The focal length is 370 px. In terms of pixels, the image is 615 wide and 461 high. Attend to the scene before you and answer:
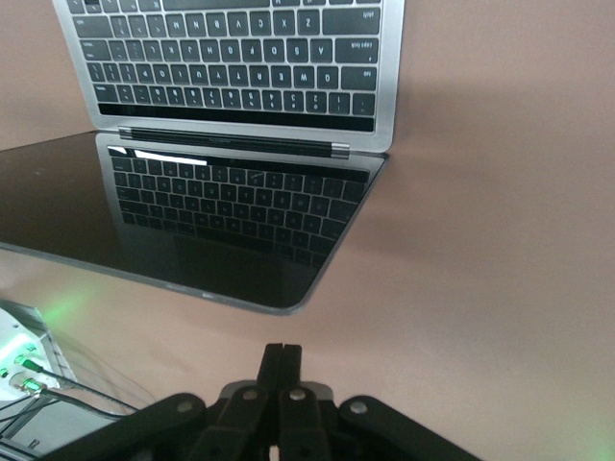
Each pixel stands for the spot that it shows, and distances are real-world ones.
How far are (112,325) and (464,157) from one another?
54.8 centimetres

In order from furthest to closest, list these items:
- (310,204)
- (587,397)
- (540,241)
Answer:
(587,397), (540,241), (310,204)

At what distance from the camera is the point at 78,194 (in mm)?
230

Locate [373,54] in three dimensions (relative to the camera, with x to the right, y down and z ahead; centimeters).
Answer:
(4.4, -12.5, 26.0)

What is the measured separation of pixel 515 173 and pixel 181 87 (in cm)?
28.3

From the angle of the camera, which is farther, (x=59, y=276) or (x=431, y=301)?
(x=59, y=276)

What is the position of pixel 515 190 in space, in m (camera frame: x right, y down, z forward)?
(0.156, -0.031, 0.280)

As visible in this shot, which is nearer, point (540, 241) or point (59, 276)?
point (540, 241)

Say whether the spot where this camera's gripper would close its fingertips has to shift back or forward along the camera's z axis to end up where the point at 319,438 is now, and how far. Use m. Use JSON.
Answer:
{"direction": "back", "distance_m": 0.073}

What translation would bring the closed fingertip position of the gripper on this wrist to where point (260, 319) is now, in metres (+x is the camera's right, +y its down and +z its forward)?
(-0.048, 0.045, 0.283)

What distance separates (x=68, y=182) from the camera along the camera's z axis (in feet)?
0.81

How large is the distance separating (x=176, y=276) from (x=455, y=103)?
222 millimetres

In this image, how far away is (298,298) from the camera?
0.14 meters

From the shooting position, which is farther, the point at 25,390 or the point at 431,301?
the point at 25,390

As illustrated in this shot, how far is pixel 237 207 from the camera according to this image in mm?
217

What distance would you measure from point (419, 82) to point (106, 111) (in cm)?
29.8

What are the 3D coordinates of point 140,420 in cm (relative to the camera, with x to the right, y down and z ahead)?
(-4.7, 5.3, 10.3)

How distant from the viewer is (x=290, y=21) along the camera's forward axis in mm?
268

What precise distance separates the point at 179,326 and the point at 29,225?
1.139 feet

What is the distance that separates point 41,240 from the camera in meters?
0.18

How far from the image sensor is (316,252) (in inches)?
6.91

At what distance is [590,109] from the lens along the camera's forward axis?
0.787 feet

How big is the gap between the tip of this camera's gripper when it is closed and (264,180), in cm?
13.6

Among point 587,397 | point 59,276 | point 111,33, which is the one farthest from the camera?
point 59,276

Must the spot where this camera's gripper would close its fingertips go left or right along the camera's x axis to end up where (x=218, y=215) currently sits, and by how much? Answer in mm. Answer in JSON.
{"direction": "left", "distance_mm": 40}

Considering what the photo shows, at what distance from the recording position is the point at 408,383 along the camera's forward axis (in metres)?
0.42

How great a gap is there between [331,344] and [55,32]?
0.42m
